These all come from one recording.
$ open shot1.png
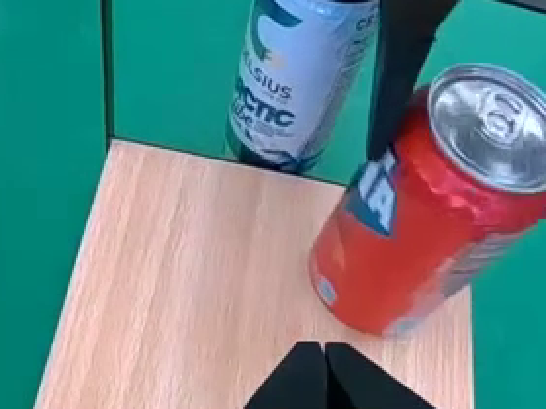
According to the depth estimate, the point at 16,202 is 34.4 centimetres from the camera.
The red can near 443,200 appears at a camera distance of 21.5 centimetres.
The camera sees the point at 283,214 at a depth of 32.5 centimetres.
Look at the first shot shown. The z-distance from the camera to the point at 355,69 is 29.0 centimetres.
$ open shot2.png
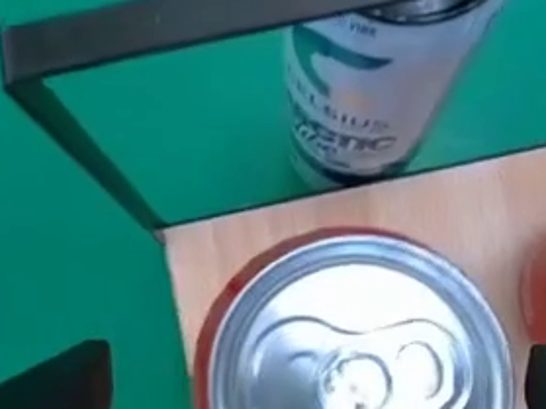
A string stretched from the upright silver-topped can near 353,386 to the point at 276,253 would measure 2.8 centimetres.
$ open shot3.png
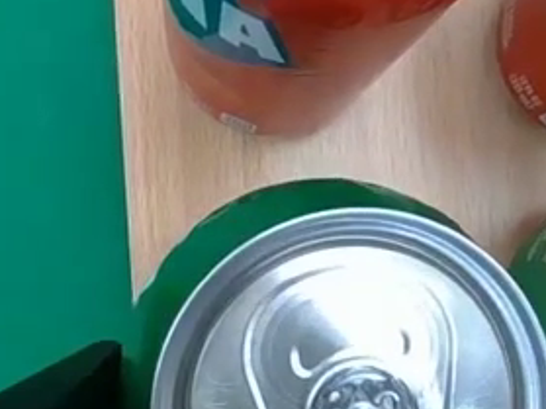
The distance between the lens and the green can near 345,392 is 7.8 centimetres.
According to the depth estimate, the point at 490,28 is 21.6 centimetres from the camera.
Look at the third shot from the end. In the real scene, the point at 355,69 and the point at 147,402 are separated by 17.1 centimetres, point to point.
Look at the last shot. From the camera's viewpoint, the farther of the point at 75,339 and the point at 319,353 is the point at 75,339.
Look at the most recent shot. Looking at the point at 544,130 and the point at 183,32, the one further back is the point at 544,130.
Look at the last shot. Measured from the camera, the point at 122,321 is 23.7 centimetres away.
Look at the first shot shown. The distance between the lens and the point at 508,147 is 21.5 centimetres.
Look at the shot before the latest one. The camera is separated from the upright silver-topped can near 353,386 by 10.9 centimetres.
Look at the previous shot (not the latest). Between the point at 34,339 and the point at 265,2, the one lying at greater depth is the point at 34,339.
